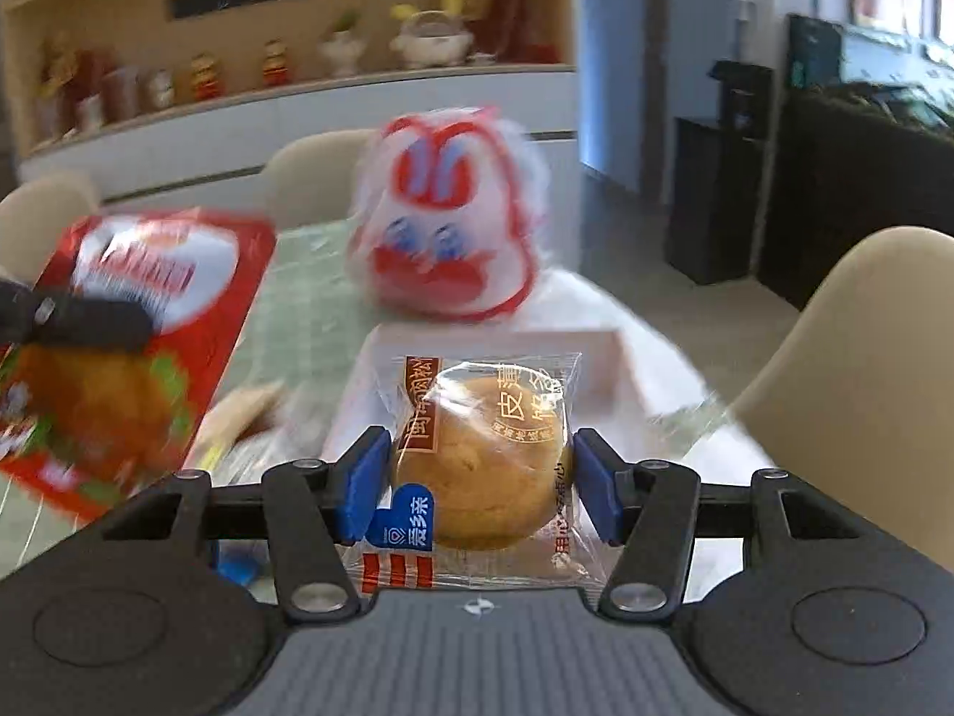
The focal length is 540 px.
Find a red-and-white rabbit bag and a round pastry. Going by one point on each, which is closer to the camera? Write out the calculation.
Red-and-white rabbit bag: at (450, 186), depth ≈ 49.3 cm
Round pastry: at (491, 473), depth ≈ 11.9 cm
Comparison: 11.9 < 49.3
Closer to the camera: round pastry
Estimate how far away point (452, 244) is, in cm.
51.0
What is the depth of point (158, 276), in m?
0.160
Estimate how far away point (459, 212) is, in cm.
49.9
